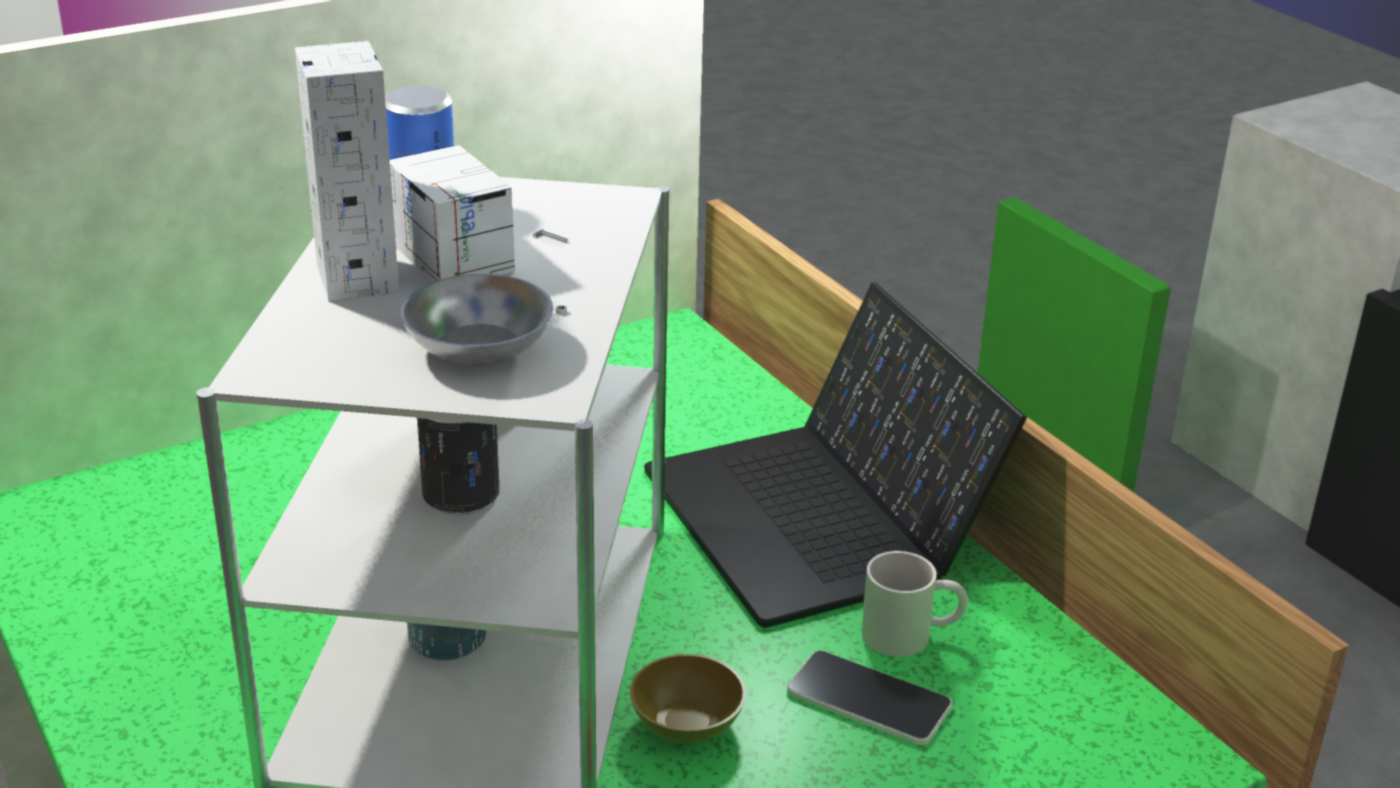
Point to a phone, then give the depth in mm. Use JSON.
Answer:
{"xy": [870, 697], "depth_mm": 1783}

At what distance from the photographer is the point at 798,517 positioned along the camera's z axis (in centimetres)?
204.2

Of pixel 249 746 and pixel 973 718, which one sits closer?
pixel 249 746

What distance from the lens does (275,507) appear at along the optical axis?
205.7 centimetres

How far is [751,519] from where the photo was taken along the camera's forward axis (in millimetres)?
2038

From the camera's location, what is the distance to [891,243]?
4823 millimetres

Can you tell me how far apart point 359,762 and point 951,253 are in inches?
131.25

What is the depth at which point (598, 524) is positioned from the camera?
1664 millimetres

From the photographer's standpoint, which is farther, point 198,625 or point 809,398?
point 809,398

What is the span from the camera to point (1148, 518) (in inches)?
71.65

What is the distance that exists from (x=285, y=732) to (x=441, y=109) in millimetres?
622

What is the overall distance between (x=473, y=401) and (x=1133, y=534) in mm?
769

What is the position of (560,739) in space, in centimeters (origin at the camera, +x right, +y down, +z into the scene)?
(-13.6, 33.7, 172.1)

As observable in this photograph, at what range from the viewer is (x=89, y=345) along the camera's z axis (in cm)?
204.6

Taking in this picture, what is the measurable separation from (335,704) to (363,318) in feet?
1.414

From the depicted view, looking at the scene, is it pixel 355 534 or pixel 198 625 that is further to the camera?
pixel 198 625

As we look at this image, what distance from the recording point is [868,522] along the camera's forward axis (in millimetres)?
2036

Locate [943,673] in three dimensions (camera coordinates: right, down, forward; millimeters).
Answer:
(253, 290, 1830)
